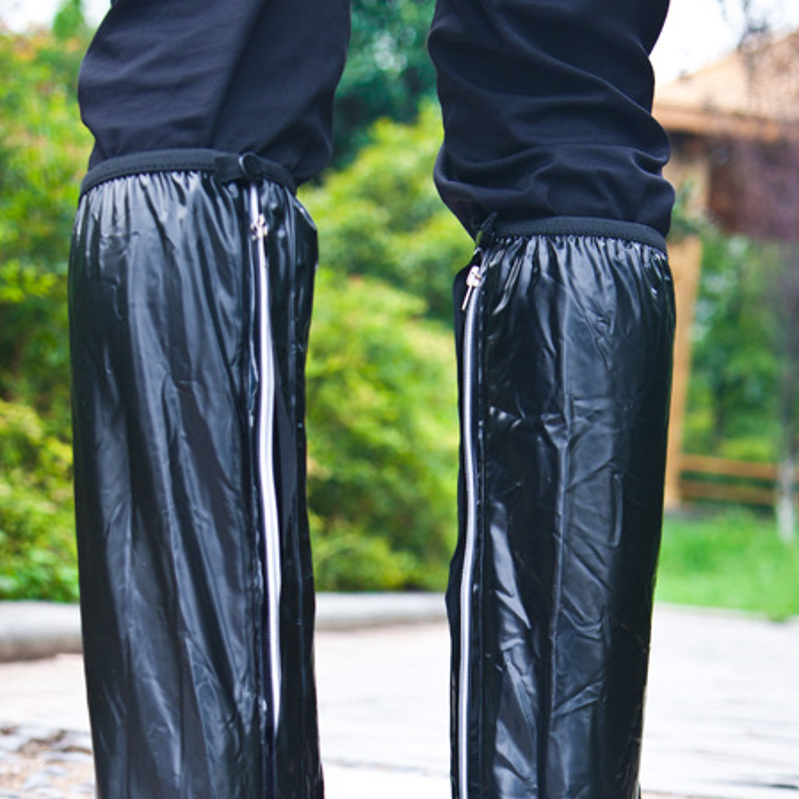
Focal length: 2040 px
### Looking at this photo, what's the depth of the elastic cuff at (191, 162), in cm? No need to be exact. Use a full sentence.
In camera coordinates, the elastic cuff at (191, 162) has a depth of 103 cm.

### The shoe cover zipper at (467, 545): more than 60 cm from the lens or not? Write 1 for yes and 0 for no.
1

### Could you estimate how far the black waterproof shoe cover at (198, 593) is from the camera, in cm? No need to be exact. Use a full sentence.
The depth at the black waterproof shoe cover at (198, 593) is 103 cm.

### How far does the point at (547, 621) lie from the point of view of this shot, in cm? No need to be exact. Use a full sentence.
Along the camera's viewing axis, the point at (547, 621) is 108 cm out.

### What's the range from the camera to the point at (189, 422), in cm? No need to be exact. Use a full sentence.
From the lens, the point at (189, 422) is about 103 cm away.

### How far away does the point at (203, 584) sit from the point where this was shot, in cm? No need to be exact. Use a full sentence.
From the viewpoint of this photo, the point at (203, 584) is 103 cm away.

### i need the depth for the point at (308, 95)
I need it in cm. No need to be exact. Use a full sentence.
The point at (308, 95) appears at a camera distance of 105 cm.

